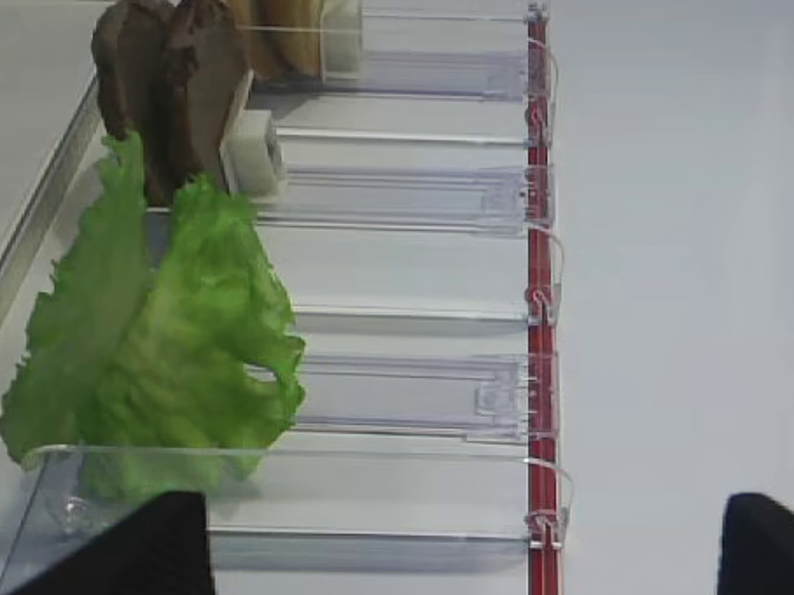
tool tip to the red strip at (546, 492) = 7.8 in
fingertips to the lettuce at (154, 340) along approach axis = 6.4 in
end effector lateral offset to the lettuce at (154, 340) = 4.1 in to the left
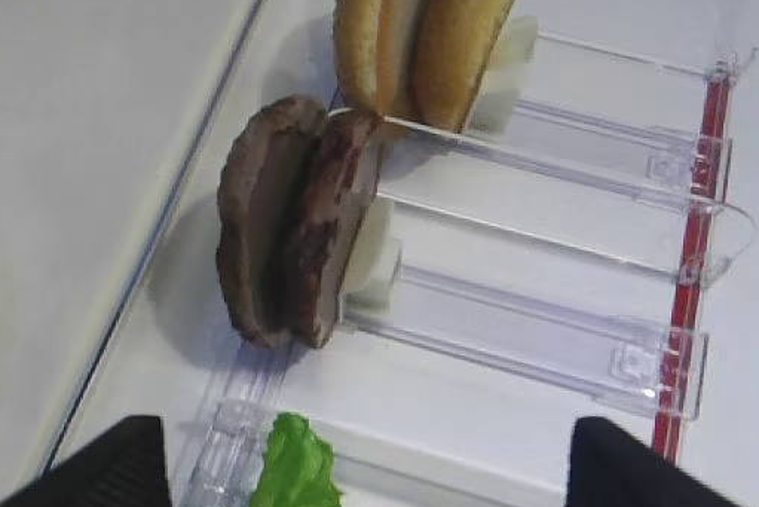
tool tip to the red strip at (689, 266) = 9.8 in
